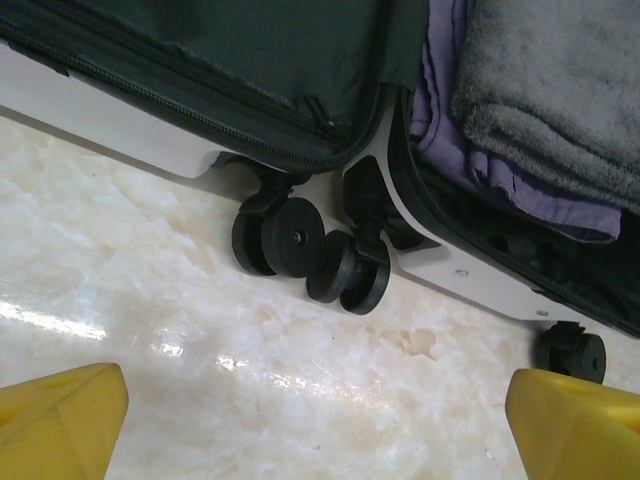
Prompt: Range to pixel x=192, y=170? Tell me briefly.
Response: The camera is 26.8 cm from pixel x=192, y=170.

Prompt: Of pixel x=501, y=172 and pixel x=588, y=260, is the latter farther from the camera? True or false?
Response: true

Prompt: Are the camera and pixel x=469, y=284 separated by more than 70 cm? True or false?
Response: false

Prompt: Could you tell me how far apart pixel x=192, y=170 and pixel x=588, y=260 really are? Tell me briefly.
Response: That's roughly 39.1 cm.

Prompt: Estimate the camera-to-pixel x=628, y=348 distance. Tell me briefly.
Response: Close to 47.8 cm.

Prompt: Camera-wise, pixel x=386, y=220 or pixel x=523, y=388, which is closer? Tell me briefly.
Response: Going with pixel x=523, y=388.

